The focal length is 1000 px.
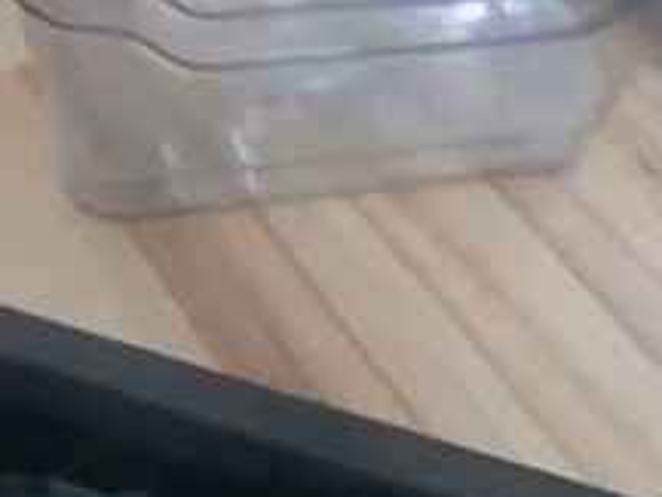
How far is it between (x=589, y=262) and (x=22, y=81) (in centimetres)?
25.5

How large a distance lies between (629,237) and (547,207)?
3.5 cm

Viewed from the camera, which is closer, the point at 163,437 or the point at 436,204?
the point at 163,437

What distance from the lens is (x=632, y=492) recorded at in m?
0.368

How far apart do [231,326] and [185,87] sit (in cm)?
9.2

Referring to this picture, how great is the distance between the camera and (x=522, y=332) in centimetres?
40.2

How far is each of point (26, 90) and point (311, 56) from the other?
15.1cm

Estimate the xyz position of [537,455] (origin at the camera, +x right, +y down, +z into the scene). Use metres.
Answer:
(0.073, 0.076, 0.370)

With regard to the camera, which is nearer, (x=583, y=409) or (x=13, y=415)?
(x=13, y=415)

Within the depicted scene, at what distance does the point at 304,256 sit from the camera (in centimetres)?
40.8

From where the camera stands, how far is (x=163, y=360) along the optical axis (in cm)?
23.5

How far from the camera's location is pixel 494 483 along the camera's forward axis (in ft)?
0.743

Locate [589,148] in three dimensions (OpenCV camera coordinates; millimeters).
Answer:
(110, -42, 466)

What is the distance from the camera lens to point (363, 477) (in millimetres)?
230

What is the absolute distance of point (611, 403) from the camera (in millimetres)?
389

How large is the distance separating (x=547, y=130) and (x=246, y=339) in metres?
0.151

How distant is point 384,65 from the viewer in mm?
372

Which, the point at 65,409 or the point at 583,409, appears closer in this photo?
the point at 65,409

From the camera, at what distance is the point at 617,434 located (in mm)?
381

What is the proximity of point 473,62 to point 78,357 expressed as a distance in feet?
0.685

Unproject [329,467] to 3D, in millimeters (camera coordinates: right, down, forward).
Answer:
(-1, 51, 231)
